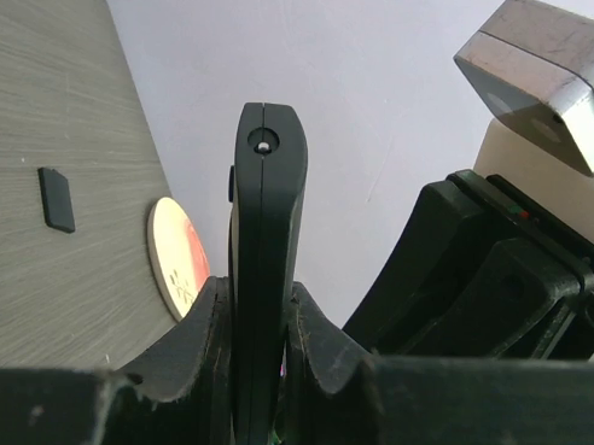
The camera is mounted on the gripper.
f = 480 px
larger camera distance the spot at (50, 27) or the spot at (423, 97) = the spot at (423, 97)
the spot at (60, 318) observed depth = 0.378 metres
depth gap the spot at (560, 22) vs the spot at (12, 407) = 0.090 metres
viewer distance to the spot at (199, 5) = 0.776 metres
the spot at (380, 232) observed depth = 0.811 metres
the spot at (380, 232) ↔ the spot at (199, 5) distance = 0.482 metres
